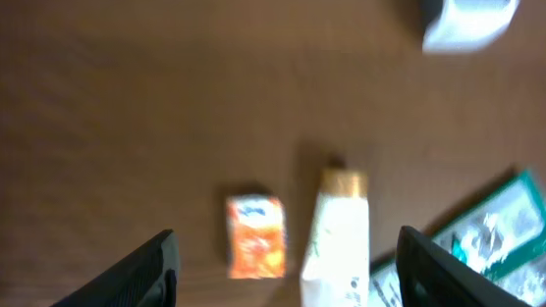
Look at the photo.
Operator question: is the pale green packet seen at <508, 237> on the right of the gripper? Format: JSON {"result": true}
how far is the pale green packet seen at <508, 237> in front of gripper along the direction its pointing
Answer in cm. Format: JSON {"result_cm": 20}
